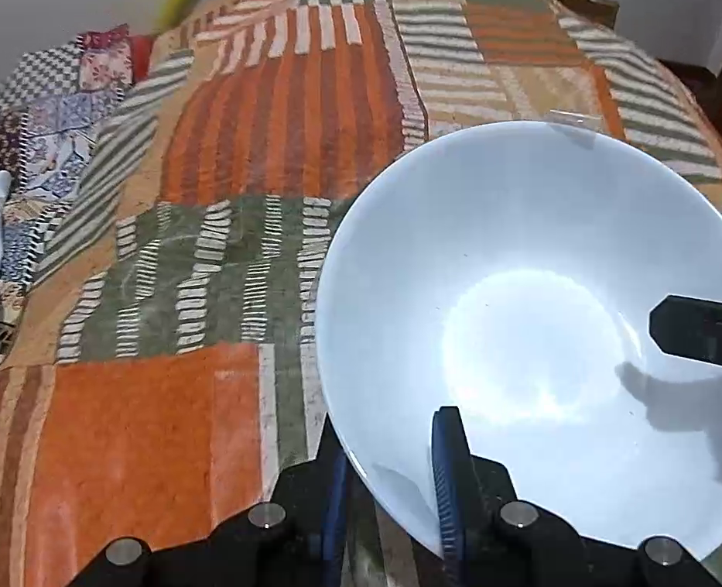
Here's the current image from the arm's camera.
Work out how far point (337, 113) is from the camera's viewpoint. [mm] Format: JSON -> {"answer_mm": 326}
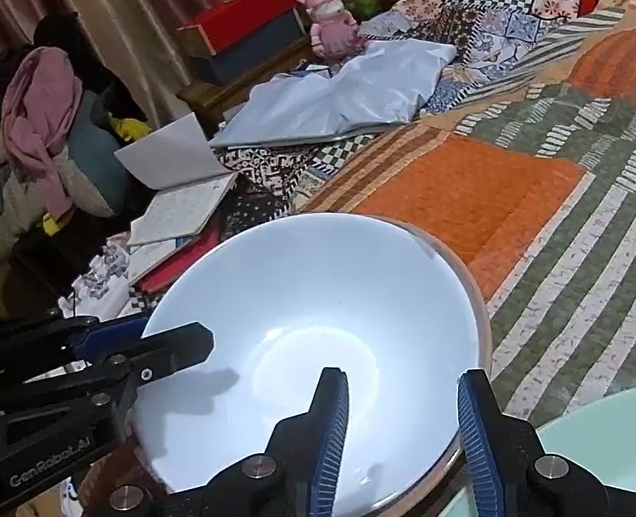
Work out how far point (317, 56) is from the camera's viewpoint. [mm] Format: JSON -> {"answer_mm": 1012}
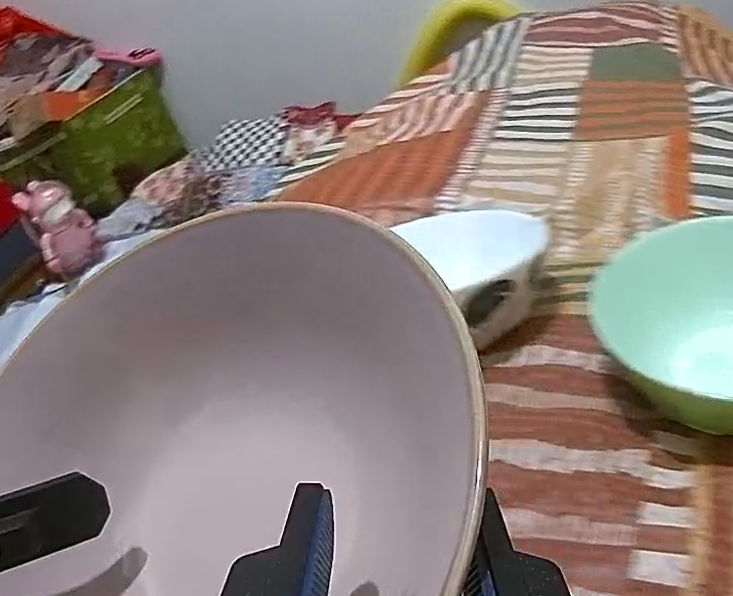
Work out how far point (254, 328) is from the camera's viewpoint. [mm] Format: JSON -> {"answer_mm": 174}
